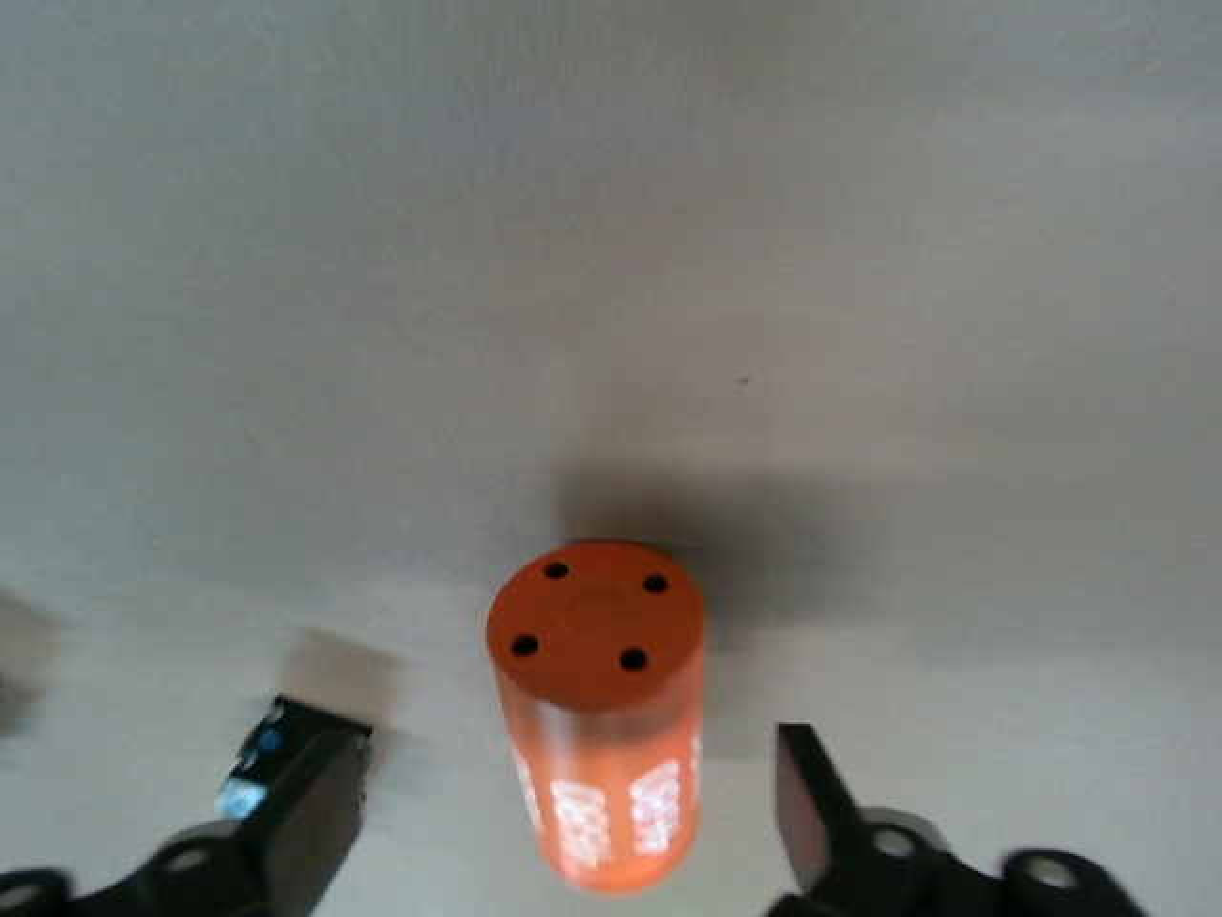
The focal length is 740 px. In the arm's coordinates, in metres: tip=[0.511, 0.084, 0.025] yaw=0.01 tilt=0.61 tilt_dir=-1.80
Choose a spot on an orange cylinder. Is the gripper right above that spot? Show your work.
Orange cylinder: pixel (596, 629)
Going straight down, the gripper lands at: (570, 746)
Offset right in the image ≈ 0.005 m
Offset up in the image ≈ 0.029 m
Image right, in the arm's axes = (cos(yaw), sin(yaw)) = (cos(0.01), sin(0.01)) = (1.000, 0.010)
Image up, in the arm's axes = (-sin(yaw), cos(yaw)) = (-0.010, 1.000)
Move = offset right × image right + offset up × image up = 0.005 × (1.000, 0.010) + 0.029 × (-0.010, 1.000) = (0.005, 0.029) m
Target = tip + move = (0.511, 0.084) + (0.005, 0.029) = (0.516, 0.113) m
Length of the move = √(0.005² + 0.029²) = 0.029 m
Lined up (within 0.02 m)? 0.029 ≥ 0.02, so no
